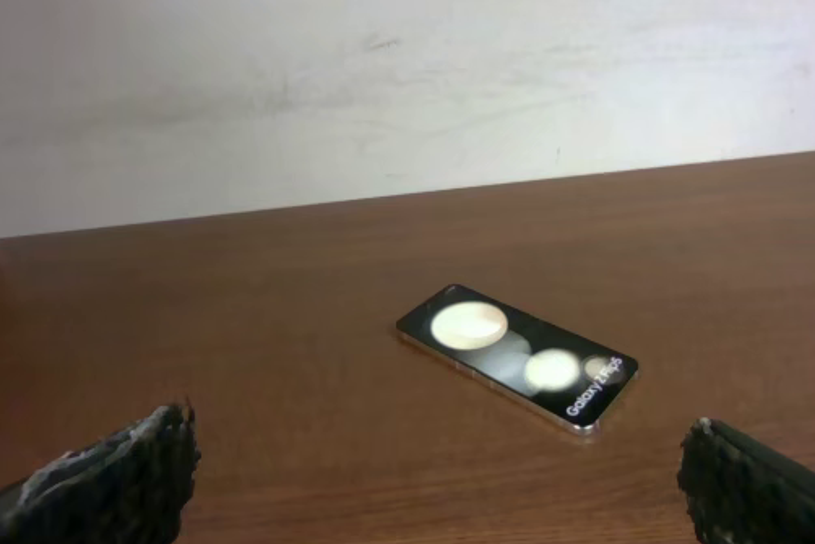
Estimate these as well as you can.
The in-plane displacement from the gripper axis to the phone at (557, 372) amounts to 6.9 centimeters to the right and 14.1 centimeters down.
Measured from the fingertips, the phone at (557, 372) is 25.3 centimeters away.
